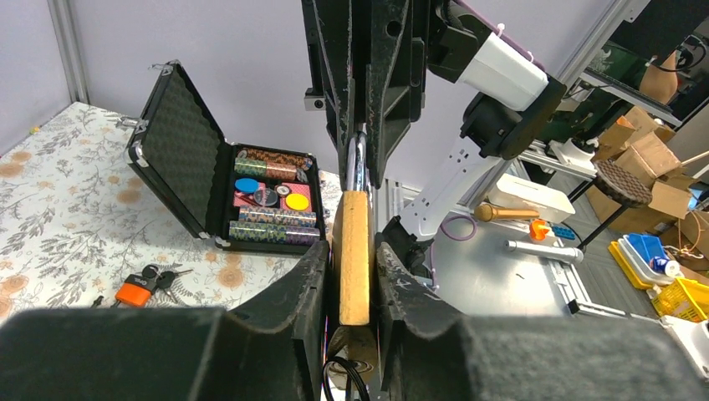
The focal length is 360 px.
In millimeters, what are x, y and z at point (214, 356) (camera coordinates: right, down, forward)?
(-16, 17, 40)

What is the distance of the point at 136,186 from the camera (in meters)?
0.712

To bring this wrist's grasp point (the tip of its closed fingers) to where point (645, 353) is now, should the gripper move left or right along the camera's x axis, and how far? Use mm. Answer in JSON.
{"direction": "right", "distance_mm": 28}

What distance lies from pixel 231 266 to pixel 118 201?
25.4 cm

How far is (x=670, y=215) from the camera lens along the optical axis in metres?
2.622

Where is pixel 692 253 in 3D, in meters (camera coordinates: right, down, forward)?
(2.519, 0.369, 2.664)

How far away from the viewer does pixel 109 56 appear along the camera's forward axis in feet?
2.600

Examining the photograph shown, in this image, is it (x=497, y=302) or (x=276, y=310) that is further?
(x=497, y=302)

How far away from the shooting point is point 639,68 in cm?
87.0

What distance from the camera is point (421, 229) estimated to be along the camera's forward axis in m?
0.624

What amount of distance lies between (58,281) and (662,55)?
4.100ft

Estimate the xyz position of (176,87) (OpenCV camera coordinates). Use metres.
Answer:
(-0.337, -0.220, 0.670)

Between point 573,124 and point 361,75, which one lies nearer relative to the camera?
point 361,75

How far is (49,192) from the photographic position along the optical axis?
0.644 metres

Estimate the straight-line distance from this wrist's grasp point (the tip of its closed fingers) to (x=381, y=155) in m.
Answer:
0.058

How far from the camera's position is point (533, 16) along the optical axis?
70.1 centimetres

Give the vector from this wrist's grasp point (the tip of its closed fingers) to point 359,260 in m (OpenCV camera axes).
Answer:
(0.003, -0.001, -0.035)

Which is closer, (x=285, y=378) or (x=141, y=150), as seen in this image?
(x=285, y=378)

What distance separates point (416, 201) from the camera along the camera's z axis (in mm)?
629

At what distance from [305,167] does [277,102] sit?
6.64 inches

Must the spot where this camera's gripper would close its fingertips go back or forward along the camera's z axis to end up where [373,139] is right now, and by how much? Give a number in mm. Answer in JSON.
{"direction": "forward", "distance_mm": 25}

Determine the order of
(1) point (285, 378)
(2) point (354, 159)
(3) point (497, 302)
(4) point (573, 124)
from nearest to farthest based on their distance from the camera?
(1) point (285, 378)
(2) point (354, 159)
(3) point (497, 302)
(4) point (573, 124)

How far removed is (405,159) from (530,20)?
0.408m

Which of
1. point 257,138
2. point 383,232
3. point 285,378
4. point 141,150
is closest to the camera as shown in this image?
point 285,378

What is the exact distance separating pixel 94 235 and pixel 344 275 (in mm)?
672

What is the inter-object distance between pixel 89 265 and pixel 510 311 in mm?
813

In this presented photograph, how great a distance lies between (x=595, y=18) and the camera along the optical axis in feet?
2.305
